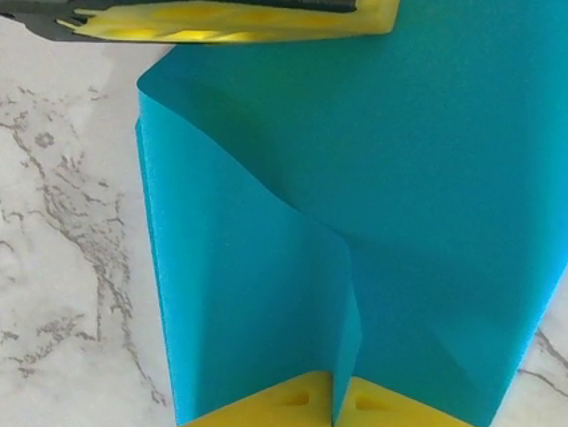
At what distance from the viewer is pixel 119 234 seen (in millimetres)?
122

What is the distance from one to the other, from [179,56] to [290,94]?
0.03 meters

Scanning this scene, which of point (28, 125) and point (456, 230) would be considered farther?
point (28, 125)

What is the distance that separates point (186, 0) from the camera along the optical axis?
6.5 cm

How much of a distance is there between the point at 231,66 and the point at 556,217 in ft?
0.25

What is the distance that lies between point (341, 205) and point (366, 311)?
0.069 feet

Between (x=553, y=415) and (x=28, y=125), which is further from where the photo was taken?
(x=28, y=125)

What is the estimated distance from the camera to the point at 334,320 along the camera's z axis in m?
0.10

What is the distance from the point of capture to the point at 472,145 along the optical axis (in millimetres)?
97

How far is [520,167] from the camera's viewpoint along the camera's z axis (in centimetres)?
9.3

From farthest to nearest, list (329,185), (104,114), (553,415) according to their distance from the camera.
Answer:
(104,114), (329,185), (553,415)

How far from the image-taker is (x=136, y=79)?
13.2cm

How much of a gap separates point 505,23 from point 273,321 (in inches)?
2.93

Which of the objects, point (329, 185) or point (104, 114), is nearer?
point (329, 185)

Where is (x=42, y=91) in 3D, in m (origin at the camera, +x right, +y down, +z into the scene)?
(-0.062, -0.032, 0.141)

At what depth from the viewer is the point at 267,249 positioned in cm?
10.7

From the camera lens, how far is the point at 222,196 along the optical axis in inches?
4.47

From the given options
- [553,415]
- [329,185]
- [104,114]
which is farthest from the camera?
[104,114]

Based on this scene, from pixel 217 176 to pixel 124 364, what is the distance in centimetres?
4.4

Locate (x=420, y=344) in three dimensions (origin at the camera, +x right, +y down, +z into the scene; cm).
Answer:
(2.5, 2.4, 9.4)

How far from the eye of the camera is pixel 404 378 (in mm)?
95

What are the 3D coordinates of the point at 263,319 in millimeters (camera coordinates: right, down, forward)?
(-4, 21, 104)

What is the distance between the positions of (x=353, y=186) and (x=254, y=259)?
0.081ft
